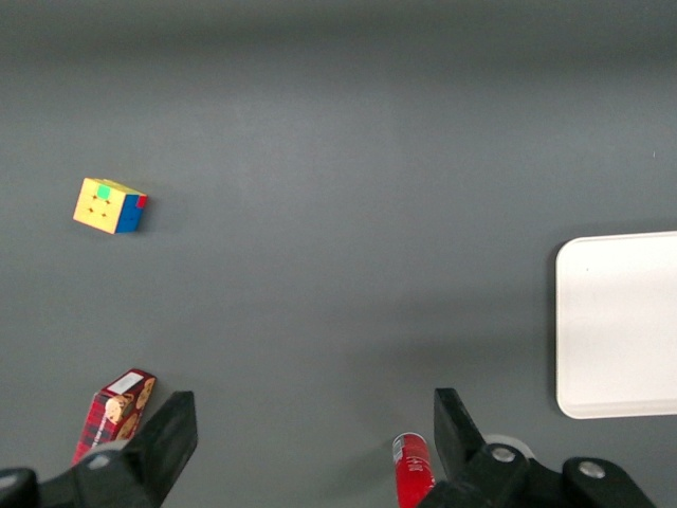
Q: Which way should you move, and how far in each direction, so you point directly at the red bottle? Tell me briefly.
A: Translate 4.1 inches to the right and 10.7 inches down.
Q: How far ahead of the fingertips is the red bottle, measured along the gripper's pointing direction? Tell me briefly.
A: Approx. 11.7 inches.
